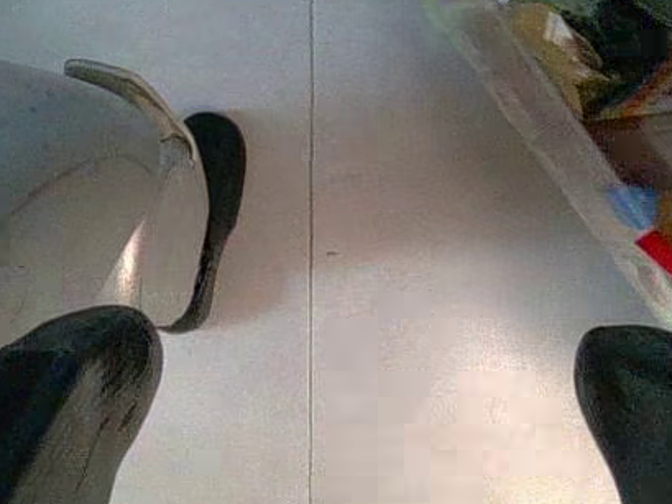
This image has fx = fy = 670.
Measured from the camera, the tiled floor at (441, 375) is 68 centimeters away.
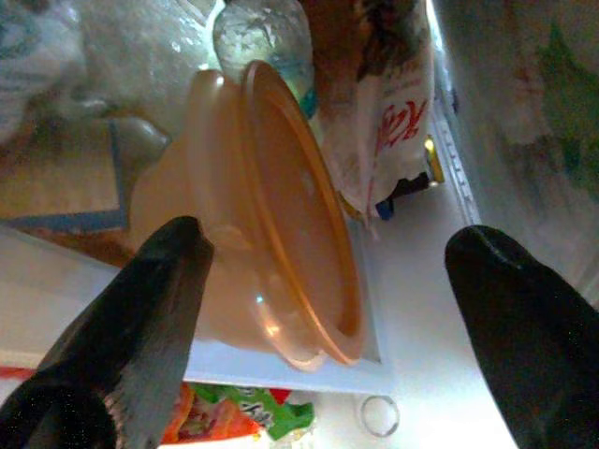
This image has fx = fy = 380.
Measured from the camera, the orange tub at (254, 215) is 11 centimeters away.
